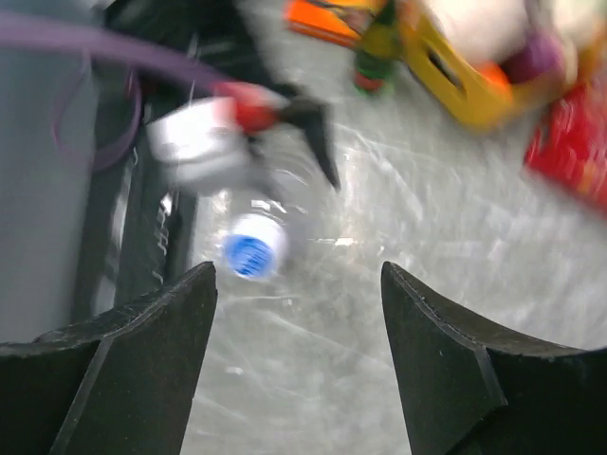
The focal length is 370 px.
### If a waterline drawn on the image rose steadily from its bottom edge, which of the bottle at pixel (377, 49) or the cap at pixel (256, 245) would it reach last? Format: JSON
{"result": "the bottle"}

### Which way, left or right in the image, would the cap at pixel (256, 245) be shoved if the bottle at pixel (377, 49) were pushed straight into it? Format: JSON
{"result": "left"}

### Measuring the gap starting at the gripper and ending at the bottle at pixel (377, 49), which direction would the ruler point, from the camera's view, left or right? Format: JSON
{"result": "right"}

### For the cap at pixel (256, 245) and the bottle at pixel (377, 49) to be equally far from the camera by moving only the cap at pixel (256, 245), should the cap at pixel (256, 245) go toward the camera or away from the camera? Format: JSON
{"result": "away from the camera"}

